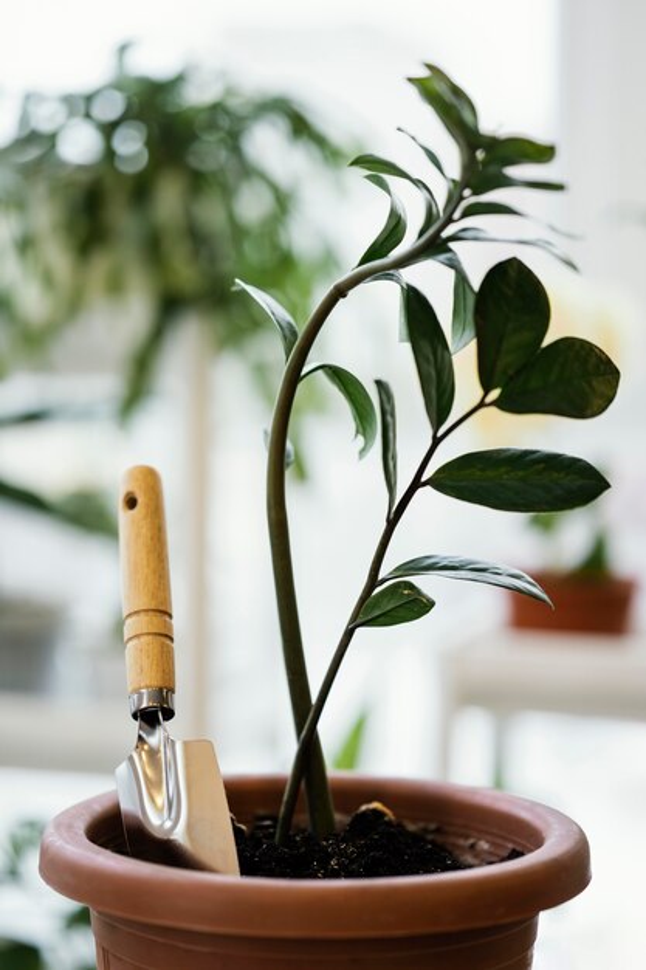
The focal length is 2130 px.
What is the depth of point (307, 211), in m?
2.679
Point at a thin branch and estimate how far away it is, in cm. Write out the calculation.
Position in the image: (281, 516)
Edges: (313, 828), (467, 158)
Span in the image = √((467 - 313)² + (828 - 158)²) = 687 px
True span ≈ 33.9 cm
Depth = focal length · true span / span in the image = 2130 · 33.9 / 687 = 105.1 cm
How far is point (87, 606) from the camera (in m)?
2.773
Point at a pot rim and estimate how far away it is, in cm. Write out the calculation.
Position in the image: (329, 899)
Edges: (45, 880), (589, 866)
Span in the image = √((589 - 45)² + (880 - 866)²) = 544 px
True span ≈ 23.3 cm
Depth = focal length · true span / span in the image = 2130 · 23.3 / 544 = 91.2 cm
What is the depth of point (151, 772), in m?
1.014
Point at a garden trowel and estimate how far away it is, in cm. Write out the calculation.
Position in the image: (157, 760)
Edges: (132, 468), (188, 865)
Span in the image = √((188 - 132)² + (865 - 468)²) = 401 px
True span ≈ 19.1 cm
Depth = focal length · true span / span in the image = 2130 · 19.1 / 401 = 101.5 cm
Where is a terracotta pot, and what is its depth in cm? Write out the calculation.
Position in the image: (577, 605)
Edges: (510, 608), (631, 603)
Span in the image = √((631 - 510)² + (608 - 603)²) = 121 px
True span ≈ 15.9 cm
Depth = focal length · true span / span in the image = 2130 · 15.9 / 121 = 279.9 cm
